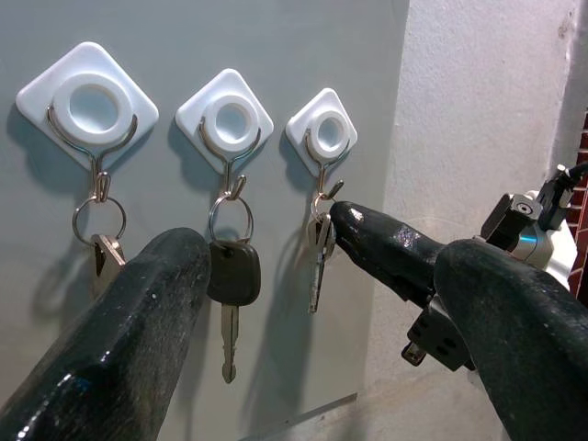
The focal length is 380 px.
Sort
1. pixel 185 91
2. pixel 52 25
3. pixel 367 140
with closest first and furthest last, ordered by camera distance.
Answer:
pixel 52 25 < pixel 185 91 < pixel 367 140

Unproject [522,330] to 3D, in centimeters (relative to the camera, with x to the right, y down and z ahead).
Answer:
(4.1, 2.0, 6.8)

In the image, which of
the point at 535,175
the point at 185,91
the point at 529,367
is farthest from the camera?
the point at 535,175

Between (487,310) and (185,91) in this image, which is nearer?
(487,310)

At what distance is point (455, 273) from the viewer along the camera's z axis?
90mm

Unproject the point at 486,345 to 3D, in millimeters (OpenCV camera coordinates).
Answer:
(40, 27, 79)

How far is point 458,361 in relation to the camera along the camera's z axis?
0.591 ft

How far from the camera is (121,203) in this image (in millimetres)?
166

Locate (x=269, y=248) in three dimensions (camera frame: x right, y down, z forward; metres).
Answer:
(-0.017, 0.017, 0.217)

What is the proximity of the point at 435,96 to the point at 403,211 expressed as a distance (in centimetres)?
9.0

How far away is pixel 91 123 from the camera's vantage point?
148 mm

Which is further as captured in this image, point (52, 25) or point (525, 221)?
point (525, 221)

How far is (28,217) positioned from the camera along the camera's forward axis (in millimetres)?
148

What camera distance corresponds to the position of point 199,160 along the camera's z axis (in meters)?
0.18

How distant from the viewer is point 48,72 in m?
0.14

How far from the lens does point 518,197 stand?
175mm

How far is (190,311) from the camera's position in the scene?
86 mm

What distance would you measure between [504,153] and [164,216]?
1.061 feet

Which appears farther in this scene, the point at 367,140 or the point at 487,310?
the point at 367,140

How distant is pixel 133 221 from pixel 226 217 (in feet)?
0.15

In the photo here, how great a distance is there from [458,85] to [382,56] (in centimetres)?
9.7

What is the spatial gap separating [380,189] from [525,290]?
19.5 cm

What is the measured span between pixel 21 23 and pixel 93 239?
0.08 m
